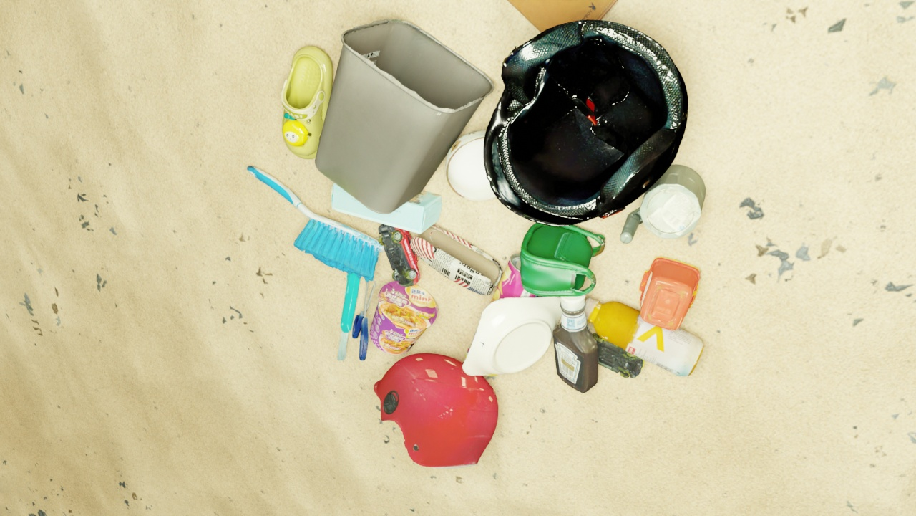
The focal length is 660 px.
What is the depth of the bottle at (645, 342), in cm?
102.7
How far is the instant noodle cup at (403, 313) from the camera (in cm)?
117.4
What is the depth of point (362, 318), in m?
1.202
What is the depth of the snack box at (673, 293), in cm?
98.3
